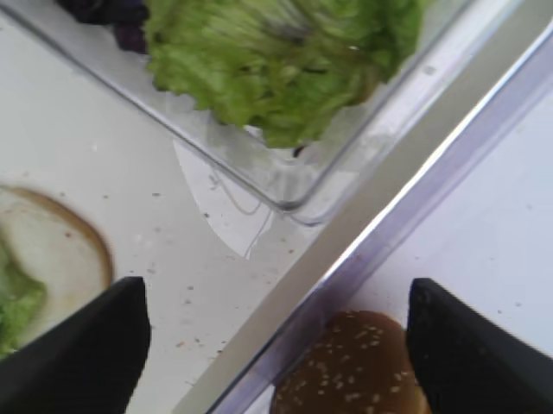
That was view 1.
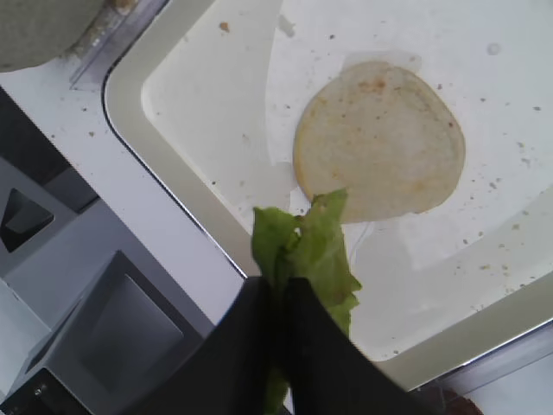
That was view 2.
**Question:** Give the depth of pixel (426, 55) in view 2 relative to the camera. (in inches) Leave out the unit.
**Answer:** 8.6

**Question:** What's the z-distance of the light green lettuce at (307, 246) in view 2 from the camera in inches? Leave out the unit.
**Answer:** 4.8

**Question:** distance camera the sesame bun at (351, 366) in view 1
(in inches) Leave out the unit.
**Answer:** 6.7

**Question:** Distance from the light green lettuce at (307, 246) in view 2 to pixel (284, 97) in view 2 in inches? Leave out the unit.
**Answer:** 5.5

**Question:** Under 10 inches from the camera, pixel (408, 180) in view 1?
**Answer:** yes

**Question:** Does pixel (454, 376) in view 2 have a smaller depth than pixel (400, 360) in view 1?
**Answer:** no

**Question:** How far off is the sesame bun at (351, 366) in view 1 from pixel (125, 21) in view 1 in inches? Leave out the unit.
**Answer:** 6.7

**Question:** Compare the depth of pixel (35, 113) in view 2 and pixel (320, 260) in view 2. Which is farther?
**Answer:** pixel (35, 113) in view 2

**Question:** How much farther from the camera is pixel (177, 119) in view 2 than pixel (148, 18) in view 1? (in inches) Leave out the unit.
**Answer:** 3.8

